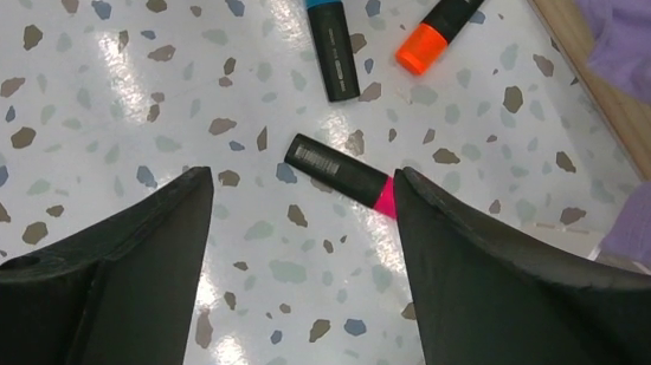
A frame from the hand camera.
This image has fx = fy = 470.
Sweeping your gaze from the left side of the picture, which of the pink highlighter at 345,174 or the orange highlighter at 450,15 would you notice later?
the orange highlighter
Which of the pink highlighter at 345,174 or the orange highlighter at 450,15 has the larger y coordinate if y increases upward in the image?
the orange highlighter
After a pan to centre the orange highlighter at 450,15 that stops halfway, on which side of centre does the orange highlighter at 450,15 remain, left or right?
right
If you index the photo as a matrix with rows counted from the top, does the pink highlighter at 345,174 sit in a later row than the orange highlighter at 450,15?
yes
